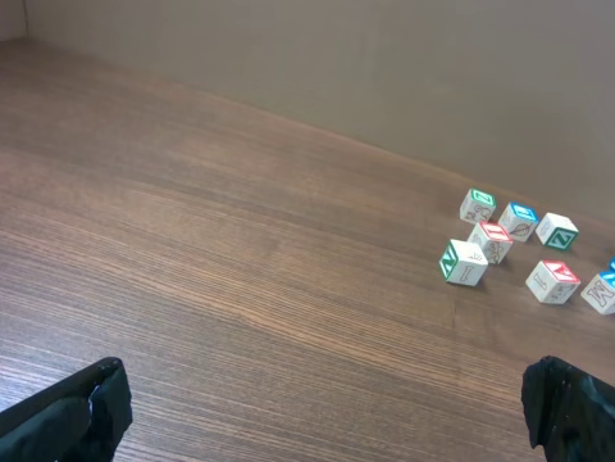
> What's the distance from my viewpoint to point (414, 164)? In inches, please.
22.8 in
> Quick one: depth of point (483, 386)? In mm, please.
288 mm
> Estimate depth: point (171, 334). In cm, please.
27.0 cm
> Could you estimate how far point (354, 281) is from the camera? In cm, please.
34.9 cm
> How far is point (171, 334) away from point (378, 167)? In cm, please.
36.1 cm
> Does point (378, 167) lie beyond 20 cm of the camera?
yes
